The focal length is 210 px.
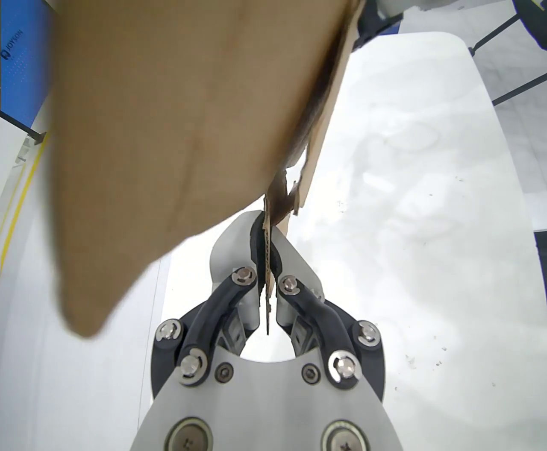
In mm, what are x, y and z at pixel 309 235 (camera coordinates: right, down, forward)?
(72, 8, 341)

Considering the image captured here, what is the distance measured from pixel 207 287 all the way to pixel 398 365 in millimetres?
309

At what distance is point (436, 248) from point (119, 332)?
1507 millimetres

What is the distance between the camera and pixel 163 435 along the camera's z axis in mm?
47

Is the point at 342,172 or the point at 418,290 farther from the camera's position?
the point at 342,172

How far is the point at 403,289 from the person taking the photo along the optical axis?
0.289 metres

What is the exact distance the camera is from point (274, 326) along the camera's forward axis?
0.315 m

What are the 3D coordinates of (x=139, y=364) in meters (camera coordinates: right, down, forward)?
(-0.695, 0.735, 1.080)

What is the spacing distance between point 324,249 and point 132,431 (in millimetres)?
1472

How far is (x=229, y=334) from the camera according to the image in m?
0.080

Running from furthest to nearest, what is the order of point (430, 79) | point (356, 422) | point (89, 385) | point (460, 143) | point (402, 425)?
point (89, 385), point (430, 79), point (460, 143), point (402, 425), point (356, 422)

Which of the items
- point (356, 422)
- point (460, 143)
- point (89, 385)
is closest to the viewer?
point (356, 422)

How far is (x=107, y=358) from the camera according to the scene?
1.115 m

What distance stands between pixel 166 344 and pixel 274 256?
6.0 centimetres

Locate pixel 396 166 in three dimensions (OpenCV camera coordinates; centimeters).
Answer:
(22.1, -10.9, 33.8)

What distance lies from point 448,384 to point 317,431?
338 millimetres

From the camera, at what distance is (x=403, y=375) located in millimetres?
260

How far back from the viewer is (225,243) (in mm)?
108

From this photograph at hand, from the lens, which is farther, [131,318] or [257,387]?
[131,318]

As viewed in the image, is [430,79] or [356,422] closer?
[356,422]

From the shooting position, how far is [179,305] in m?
0.359

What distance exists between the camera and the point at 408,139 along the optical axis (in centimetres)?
34.6

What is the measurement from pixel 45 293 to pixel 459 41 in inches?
90.93
